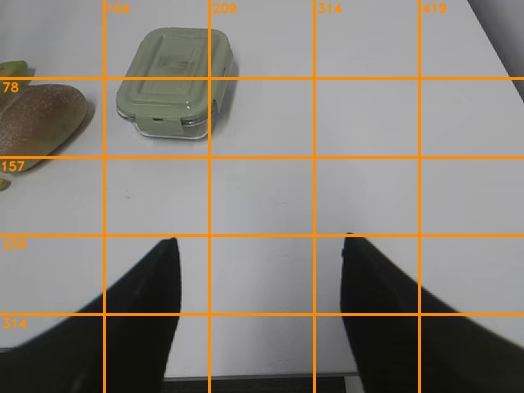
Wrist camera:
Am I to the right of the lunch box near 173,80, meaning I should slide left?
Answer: yep
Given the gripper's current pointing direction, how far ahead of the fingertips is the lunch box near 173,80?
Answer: about 32.5 centimeters
